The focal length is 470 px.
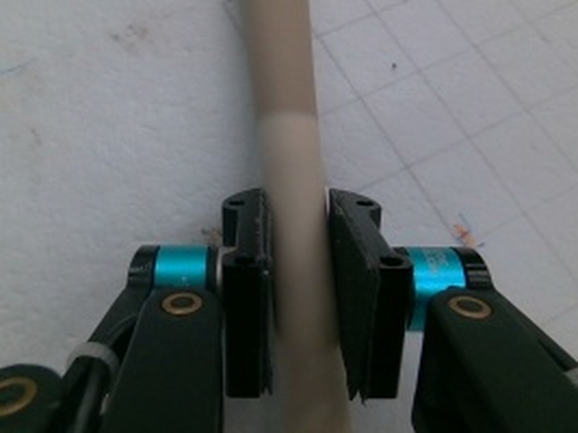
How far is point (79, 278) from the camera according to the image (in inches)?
4.34

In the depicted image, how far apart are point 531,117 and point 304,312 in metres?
0.09

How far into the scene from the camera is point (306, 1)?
13.8 centimetres

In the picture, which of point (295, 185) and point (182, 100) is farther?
point (182, 100)

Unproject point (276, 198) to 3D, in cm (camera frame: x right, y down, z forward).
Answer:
(-0.3, -0.4, 9.6)

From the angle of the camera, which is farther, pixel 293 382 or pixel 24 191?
pixel 24 191

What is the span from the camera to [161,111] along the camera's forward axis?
0.13 m

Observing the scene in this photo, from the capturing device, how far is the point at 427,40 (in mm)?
141

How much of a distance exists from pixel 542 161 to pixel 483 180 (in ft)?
0.06

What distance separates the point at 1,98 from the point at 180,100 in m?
0.05

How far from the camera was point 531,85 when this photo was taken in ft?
0.45

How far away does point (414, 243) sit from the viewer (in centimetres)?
11.9

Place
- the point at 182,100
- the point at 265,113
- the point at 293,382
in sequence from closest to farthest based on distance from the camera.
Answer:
1. the point at 293,382
2. the point at 265,113
3. the point at 182,100

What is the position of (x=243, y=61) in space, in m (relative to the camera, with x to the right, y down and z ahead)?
(-0.013, -0.045, 0.135)

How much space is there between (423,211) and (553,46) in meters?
0.07

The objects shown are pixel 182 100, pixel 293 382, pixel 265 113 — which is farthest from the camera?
pixel 182 100

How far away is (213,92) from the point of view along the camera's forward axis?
5.14 inches

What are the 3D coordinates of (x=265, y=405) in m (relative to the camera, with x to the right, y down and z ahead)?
(-0.005, 0.039, 0.097)

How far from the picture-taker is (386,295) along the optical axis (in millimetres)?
73

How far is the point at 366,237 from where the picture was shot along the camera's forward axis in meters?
0.08
